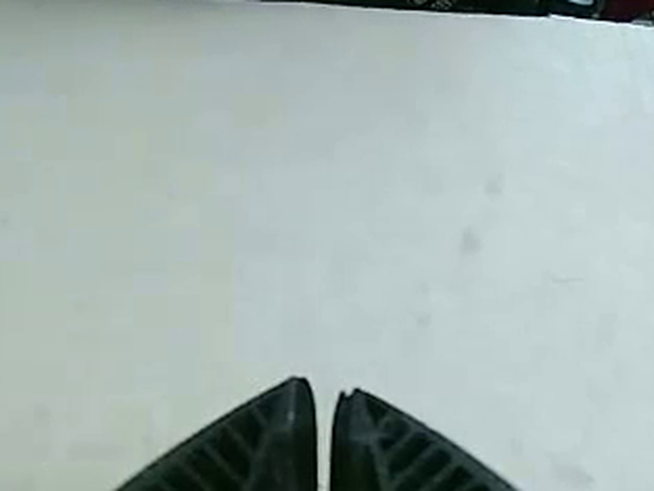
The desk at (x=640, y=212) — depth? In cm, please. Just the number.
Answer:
34.4
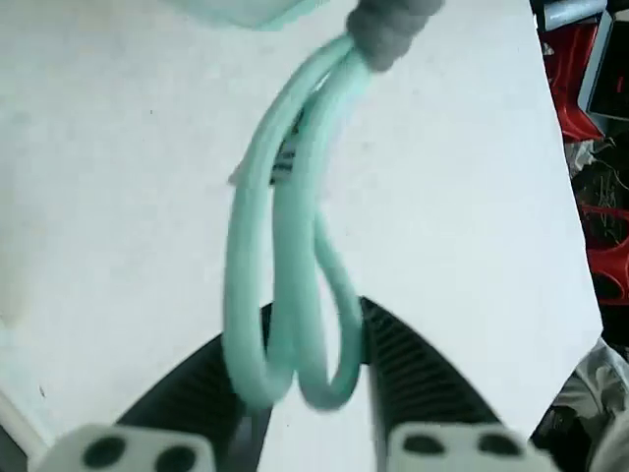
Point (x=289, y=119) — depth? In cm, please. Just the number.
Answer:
10.9
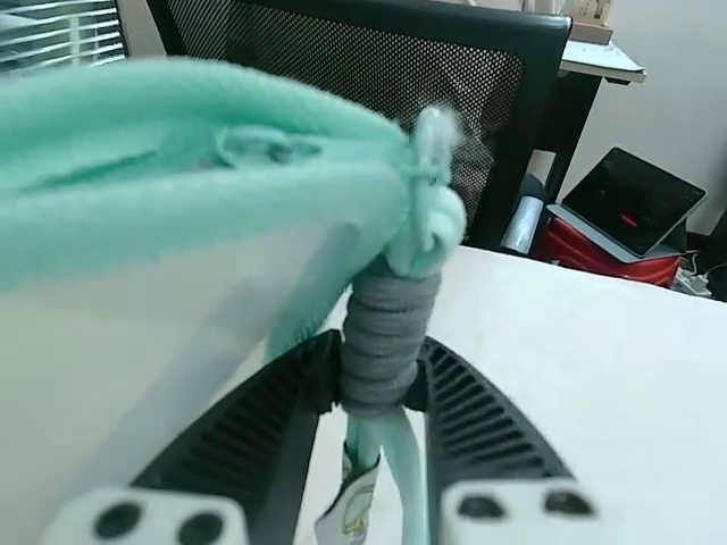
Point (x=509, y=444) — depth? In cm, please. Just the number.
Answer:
9.0
